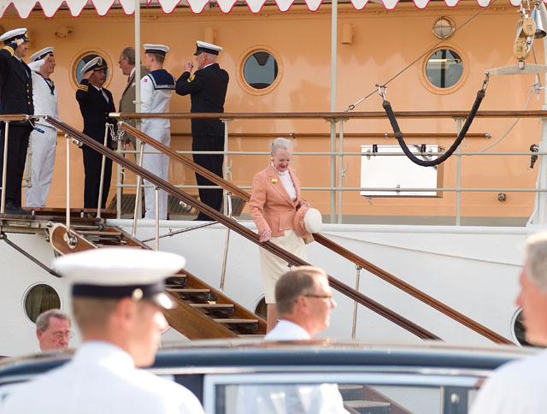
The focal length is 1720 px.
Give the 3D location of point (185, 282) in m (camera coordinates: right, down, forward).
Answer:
(-0.77, 0.66, 15.02)

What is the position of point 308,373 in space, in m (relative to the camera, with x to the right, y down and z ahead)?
(0.10, 0.45, 4.62)

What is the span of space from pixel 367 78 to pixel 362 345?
14905 mm

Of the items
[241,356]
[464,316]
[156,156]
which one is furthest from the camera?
[156,156]

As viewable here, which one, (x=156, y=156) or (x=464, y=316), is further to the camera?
(x=156, y=156)

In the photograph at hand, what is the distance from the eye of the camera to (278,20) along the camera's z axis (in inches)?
782

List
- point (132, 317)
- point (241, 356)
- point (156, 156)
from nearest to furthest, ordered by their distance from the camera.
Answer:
1. point (132, 317)
2. point (241, 356)
3. point (156, 156)

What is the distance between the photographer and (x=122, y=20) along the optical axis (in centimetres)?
2059

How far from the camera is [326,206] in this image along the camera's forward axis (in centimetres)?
1972

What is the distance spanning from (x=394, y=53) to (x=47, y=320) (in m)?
10.6

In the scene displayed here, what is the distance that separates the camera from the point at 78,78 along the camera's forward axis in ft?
68.2

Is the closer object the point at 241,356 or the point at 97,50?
the point at 241,356

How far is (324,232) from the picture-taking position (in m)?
15.5

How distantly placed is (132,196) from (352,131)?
2.68m

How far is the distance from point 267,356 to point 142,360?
965 mm

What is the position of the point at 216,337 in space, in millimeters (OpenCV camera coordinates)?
(-426, 977, 12898)

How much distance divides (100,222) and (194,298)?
1.88 metres

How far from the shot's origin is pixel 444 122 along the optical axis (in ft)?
63.0

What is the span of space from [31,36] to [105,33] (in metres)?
0.93

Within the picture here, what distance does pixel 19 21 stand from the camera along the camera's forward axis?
20875 mm

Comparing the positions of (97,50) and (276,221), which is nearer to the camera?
(276,221)

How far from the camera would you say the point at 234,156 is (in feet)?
65.2

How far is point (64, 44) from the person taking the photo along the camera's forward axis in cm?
2073
